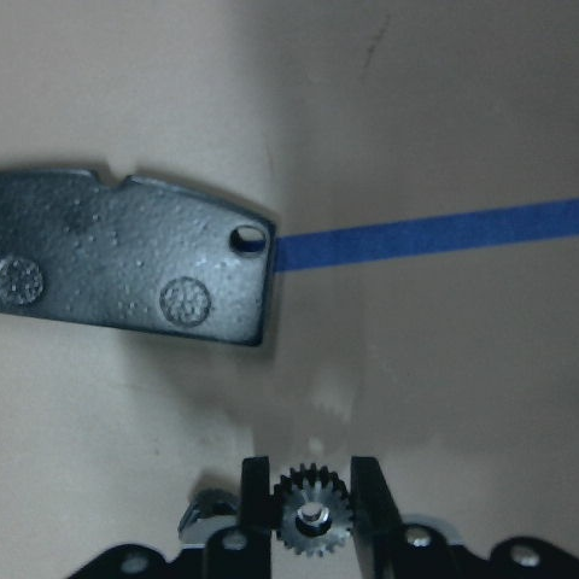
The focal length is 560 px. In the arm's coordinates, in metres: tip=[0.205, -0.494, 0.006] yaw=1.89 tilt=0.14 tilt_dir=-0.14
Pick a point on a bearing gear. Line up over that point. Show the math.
Bearing gear: at (313, 495)
Where the gripper would land: (309, 491)
Offset right in the picture ≈ 0.001 m
Offset up in the picture ≈ 0.006 m
Picture right, in the arm's axes = (cos(yaw), sin(yaw)) = (cos(1.89), sin(1.89)) = (-0.314, 0.949)
Picture up, in the arm's axes = (-sin(yaw), cos(yaw)) = (-0.949, -0.314)
Move = offset right · picture right + offset up · picture up = 0.001 · (-0.314, 0.949) + 0.006 · (-0.949, -0.314) = (-0.006, -0.001) m
Target = tip + move = (0.205, -0.494) + (-0.006, -0.001) = (0.199, -0.495) m
Length of the move = √((-0.006)² + (-0.001)²) = 0.006 m
Lined up before moving (within 0.02 m)? 0.006 < 0.02, so yes
